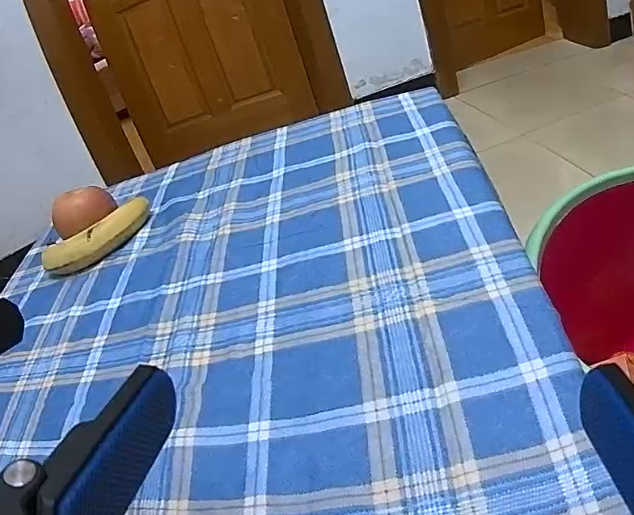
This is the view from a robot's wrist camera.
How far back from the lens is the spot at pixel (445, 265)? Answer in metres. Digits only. 0.322
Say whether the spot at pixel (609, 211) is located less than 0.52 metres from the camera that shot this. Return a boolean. true
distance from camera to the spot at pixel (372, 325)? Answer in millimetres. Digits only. 305
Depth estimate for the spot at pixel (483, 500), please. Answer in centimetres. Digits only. 19.6
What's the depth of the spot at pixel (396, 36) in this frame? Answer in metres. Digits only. 1.725
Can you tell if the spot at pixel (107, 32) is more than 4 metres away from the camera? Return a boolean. false
